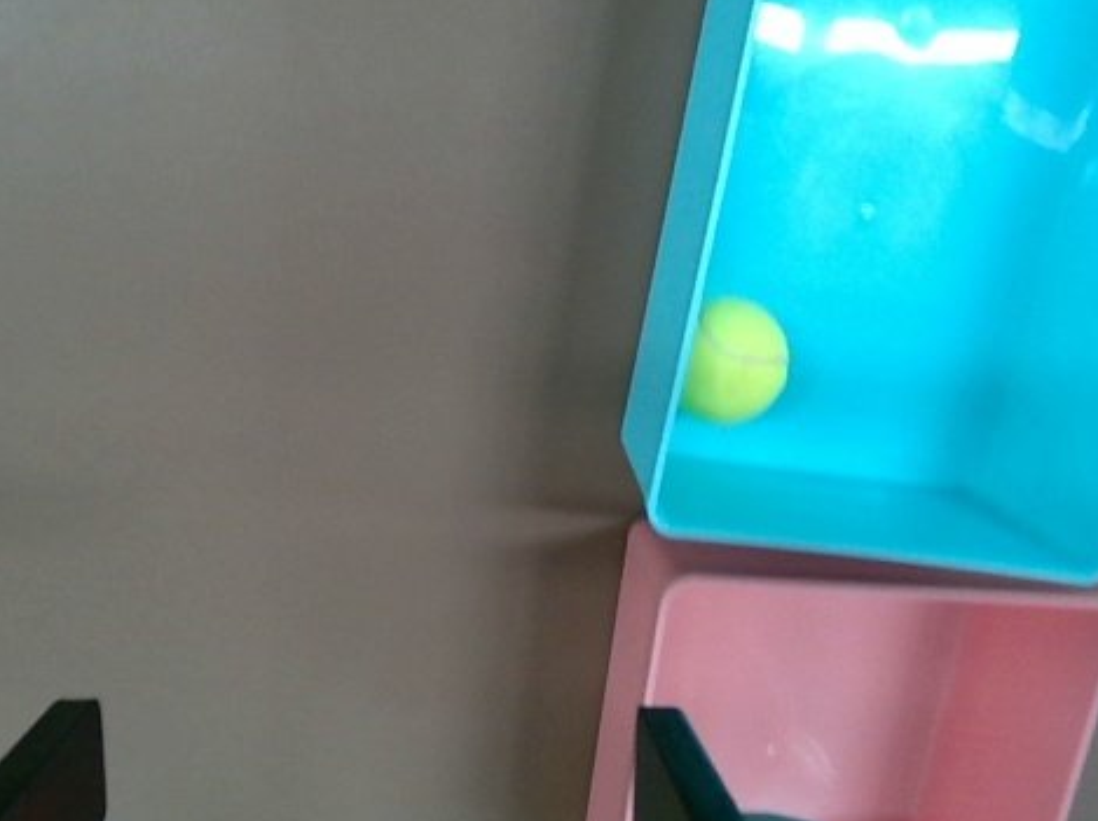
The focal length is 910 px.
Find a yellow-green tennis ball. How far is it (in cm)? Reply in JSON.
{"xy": [740, 352], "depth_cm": 45.7}
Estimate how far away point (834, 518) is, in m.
0.48
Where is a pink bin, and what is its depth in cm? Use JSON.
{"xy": [911, 714], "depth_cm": 58.4}
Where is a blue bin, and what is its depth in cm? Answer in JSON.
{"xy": [928, 164], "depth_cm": 49.4}
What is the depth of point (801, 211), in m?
0.50
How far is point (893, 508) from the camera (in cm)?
49.9
